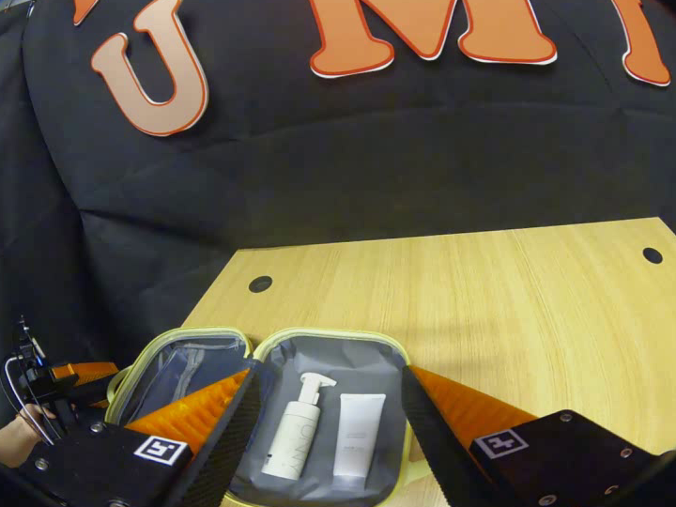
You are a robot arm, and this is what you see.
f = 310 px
Question: How much distance separates the camera from the point at (500, 174)? Tell me briefly.
Answer: Depth: 466mm.

Question: How much distance separates the camera from the pale-yellow zip suitcase at (272, 423)? Tell me briefly.
Answer: Depth: 329mm.

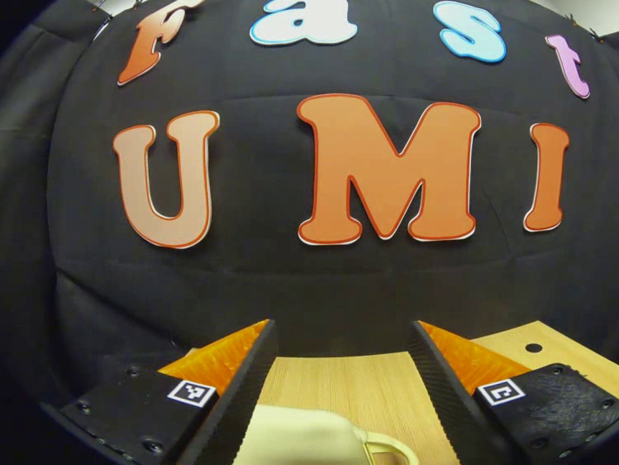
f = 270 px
Question: How much distance separates the camera from the point at (387, 385)? Tell me briefly.
Answer: Depth: 542mm.

Question: How much distance separates the camera from the point at (499, 56)? Tell me briefly.
Answer: Depth: 362mm.

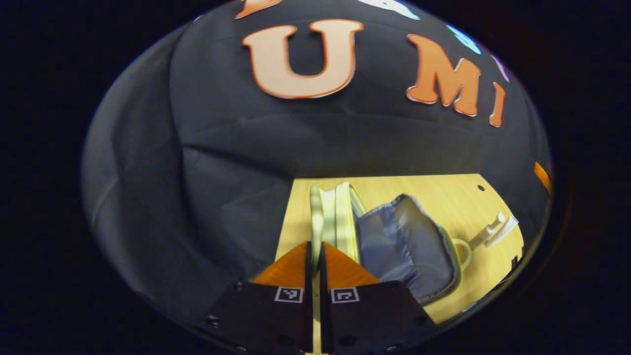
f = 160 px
Question: How much distance separates the camera from the point at (194, 216)? Tell me briefly.
Answer: Depth: 502mm.

Question: How much distance separates the camera from the point at (433, 186)? Tell me briefly.
Answer: Depth: 543mm.

